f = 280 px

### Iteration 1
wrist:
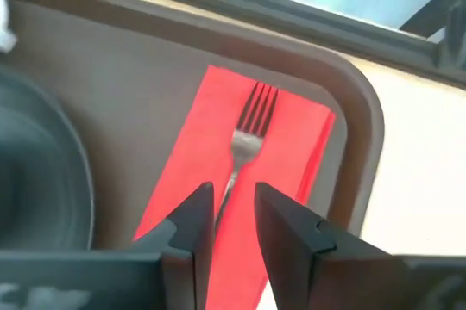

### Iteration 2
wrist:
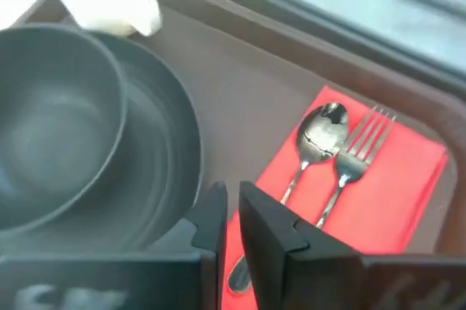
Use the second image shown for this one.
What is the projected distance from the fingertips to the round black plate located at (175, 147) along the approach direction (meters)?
0.129

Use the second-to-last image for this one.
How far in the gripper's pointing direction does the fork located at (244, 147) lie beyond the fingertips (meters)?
0.130

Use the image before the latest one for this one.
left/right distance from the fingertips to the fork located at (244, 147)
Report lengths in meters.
0.023 to the right

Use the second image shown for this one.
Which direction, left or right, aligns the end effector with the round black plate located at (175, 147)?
left

